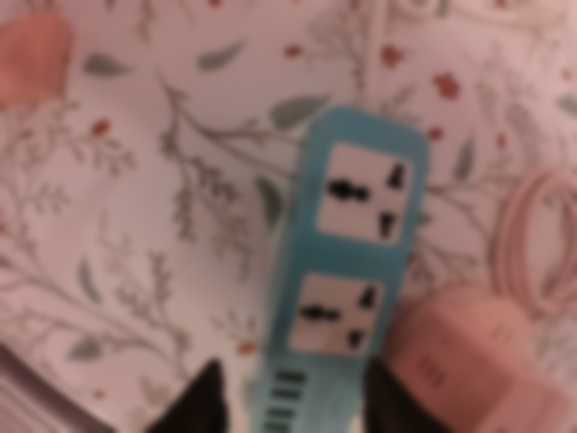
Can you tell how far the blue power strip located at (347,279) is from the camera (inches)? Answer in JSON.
{"value_in": 4.5}

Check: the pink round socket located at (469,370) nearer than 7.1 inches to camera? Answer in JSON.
{"value": true}

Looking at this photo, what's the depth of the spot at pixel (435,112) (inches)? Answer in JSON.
{"value_in": 5.6}

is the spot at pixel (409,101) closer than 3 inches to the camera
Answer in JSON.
{"value": false}

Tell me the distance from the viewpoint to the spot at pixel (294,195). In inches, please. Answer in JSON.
{"value_in": 4.9}

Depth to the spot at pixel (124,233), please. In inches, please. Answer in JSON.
{"value_in": 5.3}

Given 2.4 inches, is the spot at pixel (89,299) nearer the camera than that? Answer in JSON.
{"value": false}

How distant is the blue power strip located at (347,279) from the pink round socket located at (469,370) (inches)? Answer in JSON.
{"value_in": 2.3}

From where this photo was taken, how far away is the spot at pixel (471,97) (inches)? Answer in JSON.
{"value_in": 5.7}

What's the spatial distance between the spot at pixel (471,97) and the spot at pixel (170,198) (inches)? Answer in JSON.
{"value_in": 6.6}

